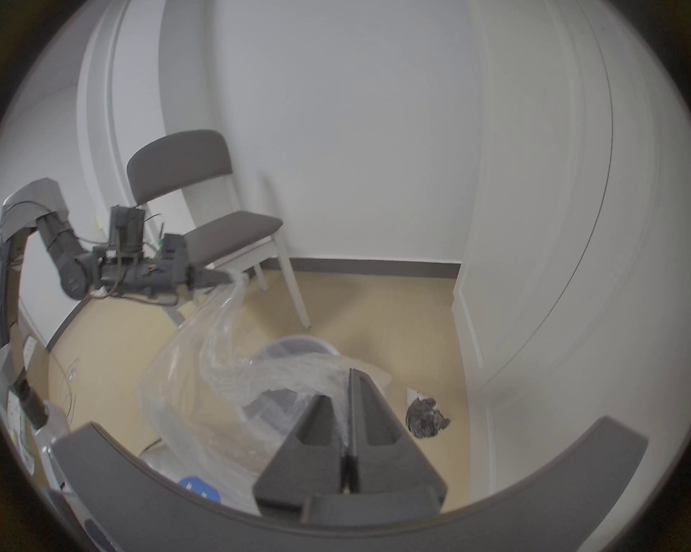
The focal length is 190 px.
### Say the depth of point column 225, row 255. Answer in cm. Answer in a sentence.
Point column 225, row 255 lies at roughly 38.0 centimetres from the camera.

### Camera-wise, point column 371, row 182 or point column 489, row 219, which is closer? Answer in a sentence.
Of point column 371, row 182 and point column 489, row 219, the one in front from the camera's view is point column 489, row 219.

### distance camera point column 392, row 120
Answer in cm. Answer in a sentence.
From where the picture was taken, point column 392, row 120 is about 52.8 centimetres away.

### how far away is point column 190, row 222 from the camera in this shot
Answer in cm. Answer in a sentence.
The camera is separated from point column 190, row 222 by 64.7 centimetres.

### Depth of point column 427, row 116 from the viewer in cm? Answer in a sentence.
From the lens, point column 427, row 116 is about 49.0 centimetres away.

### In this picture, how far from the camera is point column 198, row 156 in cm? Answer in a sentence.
Point column 198, row 156 sits 48.0 centimetres from the camera.

